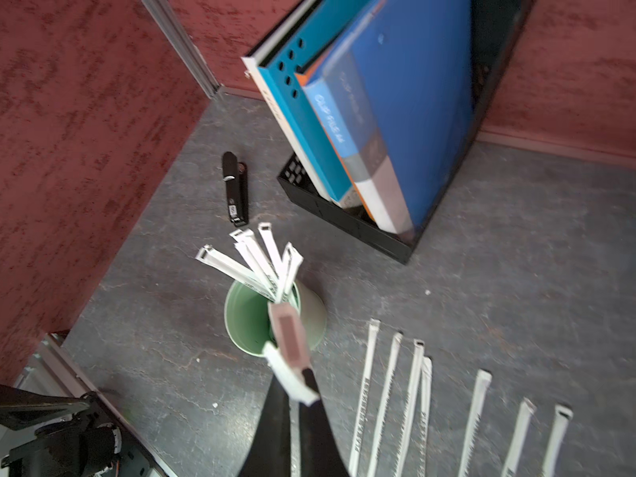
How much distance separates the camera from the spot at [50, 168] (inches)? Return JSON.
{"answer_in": 19.4}
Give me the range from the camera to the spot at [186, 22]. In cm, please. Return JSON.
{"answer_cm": 59.7}
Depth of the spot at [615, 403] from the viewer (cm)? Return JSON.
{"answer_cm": 36.1}
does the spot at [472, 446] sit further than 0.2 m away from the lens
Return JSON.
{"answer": true}
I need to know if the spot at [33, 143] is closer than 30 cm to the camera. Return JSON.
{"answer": false}
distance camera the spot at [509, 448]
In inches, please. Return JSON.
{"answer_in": 14.4}
